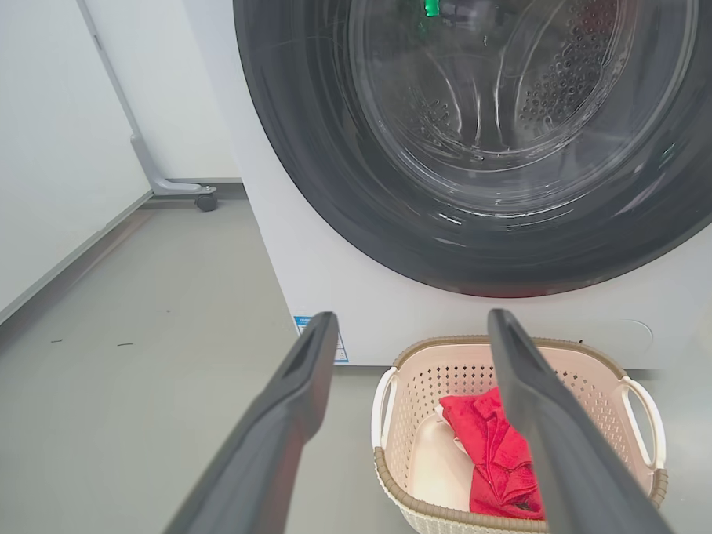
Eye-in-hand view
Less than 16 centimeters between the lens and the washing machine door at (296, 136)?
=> No
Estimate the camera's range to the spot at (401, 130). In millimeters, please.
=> 365 millimeters
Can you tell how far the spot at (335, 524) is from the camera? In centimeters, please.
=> 38.8 centimeters
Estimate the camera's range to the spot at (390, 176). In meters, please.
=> 0.369 meters
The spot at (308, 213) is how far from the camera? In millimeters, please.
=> 429 millimeters
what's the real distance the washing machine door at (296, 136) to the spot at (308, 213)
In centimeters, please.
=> 9.4 centimeters
